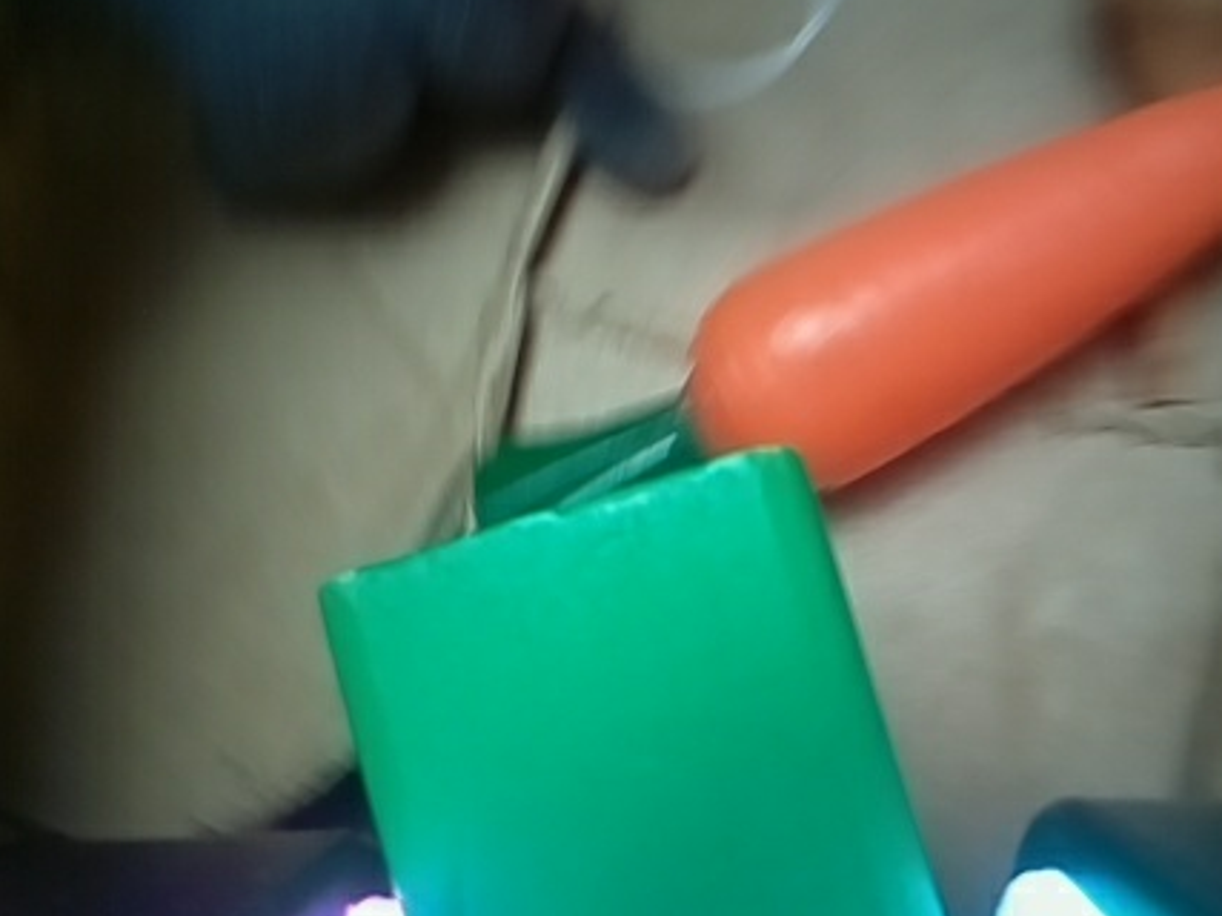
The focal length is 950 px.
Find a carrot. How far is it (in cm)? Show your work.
Position in the image: (891, 327)
Endpoints: (1013, 155), (1100, 329)
Apparent span = √((1100 - 1013)² + (329 - 155)²) = 195 px
Real span ≈ 2.4 cm
Depth = focal length · real span / apparent span = 950 · 2.4 / 195 = 11.7 cm
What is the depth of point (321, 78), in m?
0.122
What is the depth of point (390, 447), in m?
0.146
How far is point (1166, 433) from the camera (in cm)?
13.2
